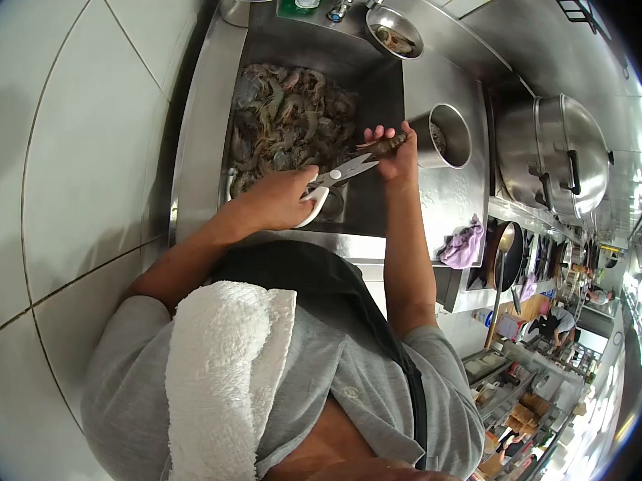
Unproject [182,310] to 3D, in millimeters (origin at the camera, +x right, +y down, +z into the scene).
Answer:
(-97, 50, 151)

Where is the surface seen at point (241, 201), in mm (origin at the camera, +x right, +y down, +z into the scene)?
(-99, -50, 299)

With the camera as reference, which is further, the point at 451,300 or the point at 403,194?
the point at 451,300

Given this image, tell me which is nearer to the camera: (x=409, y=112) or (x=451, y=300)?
(x=409, y=112)

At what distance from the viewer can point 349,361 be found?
19.6 cm

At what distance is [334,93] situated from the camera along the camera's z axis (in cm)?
69.7

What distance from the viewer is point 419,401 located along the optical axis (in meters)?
0.181

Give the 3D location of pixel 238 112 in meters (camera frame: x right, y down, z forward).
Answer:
(-0.235, -0.381, 0.631)

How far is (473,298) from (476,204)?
16.17 inches

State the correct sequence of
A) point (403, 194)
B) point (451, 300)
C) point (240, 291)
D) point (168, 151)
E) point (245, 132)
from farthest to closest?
point (451, 300)
point (245, 132)
point (168, 151)
point (403, 194)
point (240, 291)

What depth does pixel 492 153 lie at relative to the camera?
647 millimetres

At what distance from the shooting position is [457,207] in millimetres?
630

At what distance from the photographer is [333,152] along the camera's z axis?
76.1 cm

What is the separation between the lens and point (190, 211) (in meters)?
0.404

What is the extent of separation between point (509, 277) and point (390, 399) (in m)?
0.996

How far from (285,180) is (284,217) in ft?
0.167

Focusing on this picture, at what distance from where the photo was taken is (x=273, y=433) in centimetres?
12.2

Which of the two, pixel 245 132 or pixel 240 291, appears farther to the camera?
pixel 245 132

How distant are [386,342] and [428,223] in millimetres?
446

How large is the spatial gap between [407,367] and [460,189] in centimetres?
59.4

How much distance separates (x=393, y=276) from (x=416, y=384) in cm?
20.2

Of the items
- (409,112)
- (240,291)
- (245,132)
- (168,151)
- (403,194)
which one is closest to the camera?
(240,291)

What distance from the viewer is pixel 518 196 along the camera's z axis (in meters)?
0.670
